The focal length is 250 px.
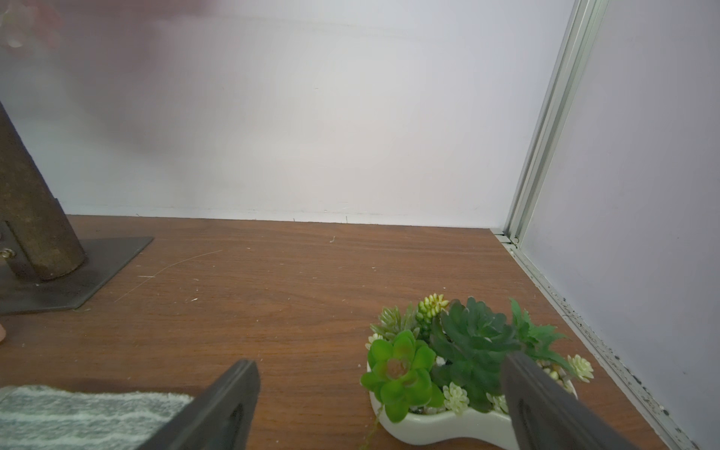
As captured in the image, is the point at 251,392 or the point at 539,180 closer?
the point at 251,392

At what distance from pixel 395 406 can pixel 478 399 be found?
2.16 inches

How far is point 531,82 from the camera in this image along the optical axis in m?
0.418

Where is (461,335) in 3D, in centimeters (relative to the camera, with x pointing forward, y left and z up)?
(18.0, -6.8, -7.2)

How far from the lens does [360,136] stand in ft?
1.457

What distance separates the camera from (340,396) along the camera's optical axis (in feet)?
0.718

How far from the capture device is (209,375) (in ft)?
0.758

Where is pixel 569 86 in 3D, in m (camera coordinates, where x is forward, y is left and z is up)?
(0.400, -0.322, 0.207)

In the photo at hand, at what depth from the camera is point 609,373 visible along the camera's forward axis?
0.784ft

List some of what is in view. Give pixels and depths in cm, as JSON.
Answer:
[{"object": "white succulent dish", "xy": [428, 428], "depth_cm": 16.9}]

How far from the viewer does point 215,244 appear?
41.5 centimetres

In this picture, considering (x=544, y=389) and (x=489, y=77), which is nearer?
(x=544, y=389)

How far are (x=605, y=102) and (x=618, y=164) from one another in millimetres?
87

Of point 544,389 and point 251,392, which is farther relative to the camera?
point 251,392

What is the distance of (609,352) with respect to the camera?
31.2 centimetres

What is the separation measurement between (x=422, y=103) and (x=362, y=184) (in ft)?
0.544

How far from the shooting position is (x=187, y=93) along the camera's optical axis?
408mm

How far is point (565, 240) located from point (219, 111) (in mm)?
598
